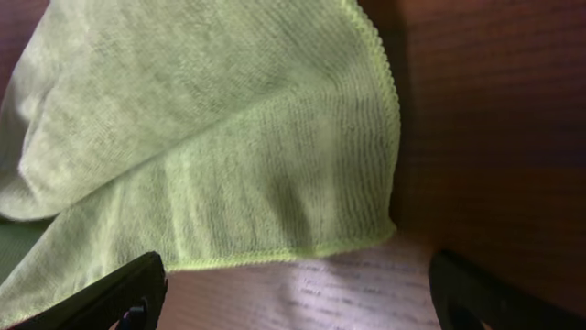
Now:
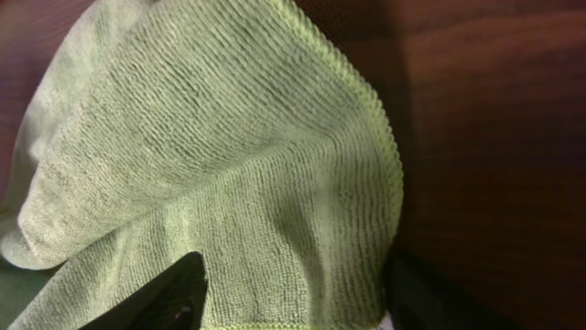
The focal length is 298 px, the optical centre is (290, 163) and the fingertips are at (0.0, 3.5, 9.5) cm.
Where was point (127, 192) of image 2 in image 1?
[135, 132]
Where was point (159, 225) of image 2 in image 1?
[160, 168]
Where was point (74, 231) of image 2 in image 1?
[81, 175]
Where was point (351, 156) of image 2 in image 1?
[351, 95]
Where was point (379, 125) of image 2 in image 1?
[378, 62]
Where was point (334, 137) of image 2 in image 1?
[336, 78]
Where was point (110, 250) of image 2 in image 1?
[109, 195]
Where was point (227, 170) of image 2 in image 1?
[231, 111]
